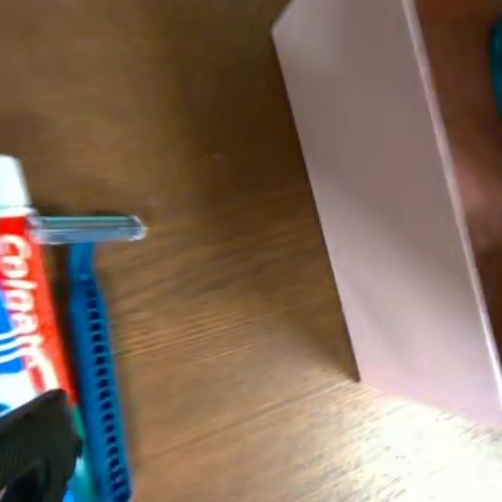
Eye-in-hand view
1. If the gripper needs to retreat from the toothpaste tube at column 16, row 299, does it go left or right from the camera's viewpoint?
Options: right | left
right
2. For someone being photographed and looking back at this camera, is the blue toothbrush at column 91, row 364 on their right or left?
Options: left | right
right
3. Suppose the blue toothbrush at column 91, row 364 moved straight down the image without any sideways drift. Would it end up in the left half of the frame?
Options: no | yes
yes
